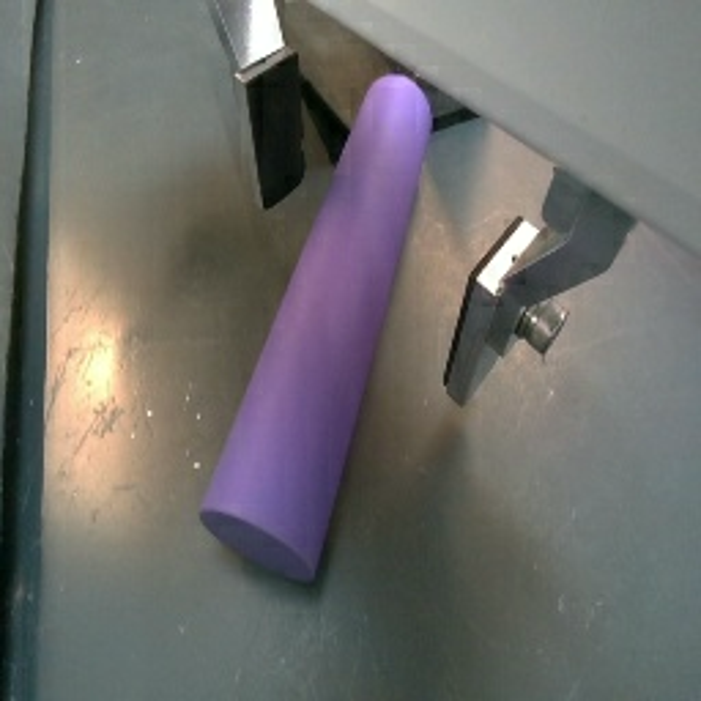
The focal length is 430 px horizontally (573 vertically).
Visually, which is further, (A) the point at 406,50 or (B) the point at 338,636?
(B) the point at 338,636

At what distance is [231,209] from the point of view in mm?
192

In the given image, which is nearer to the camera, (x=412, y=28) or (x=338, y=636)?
(x=412, y=28)

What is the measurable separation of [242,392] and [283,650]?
0.210 ft

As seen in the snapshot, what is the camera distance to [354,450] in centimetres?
13.9

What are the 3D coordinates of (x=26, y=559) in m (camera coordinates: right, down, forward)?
(-0.094, 0.047, 0.125)

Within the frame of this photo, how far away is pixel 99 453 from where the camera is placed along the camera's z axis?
0.140 m

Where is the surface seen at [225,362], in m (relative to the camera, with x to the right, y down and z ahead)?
(-0.042, 0.003, 0.155)

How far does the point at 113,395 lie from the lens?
0.493ft

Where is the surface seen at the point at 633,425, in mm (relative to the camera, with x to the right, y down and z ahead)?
(97, 19, 141)

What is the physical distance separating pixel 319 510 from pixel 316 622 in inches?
1.06

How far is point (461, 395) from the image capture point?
5.18 inches

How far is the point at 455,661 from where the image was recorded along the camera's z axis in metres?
0.112

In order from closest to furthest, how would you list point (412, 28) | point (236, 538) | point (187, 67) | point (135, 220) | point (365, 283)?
point (412, 28), point (236, 538), point (365, 283), point (135, 220), point (187, 67)

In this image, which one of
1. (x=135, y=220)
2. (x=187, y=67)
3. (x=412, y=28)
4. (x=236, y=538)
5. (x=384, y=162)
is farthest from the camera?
(x=187, y=67)

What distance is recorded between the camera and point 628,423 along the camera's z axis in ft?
0.464

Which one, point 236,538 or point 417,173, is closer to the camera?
point 236,538

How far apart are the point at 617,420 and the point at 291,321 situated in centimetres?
11.1

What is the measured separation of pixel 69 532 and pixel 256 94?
0.118 metres

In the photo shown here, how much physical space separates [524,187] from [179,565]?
0.181 meters

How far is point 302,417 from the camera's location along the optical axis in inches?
4.33

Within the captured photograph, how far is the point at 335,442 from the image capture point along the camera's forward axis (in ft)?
0.377

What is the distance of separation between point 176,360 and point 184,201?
2.66 inches
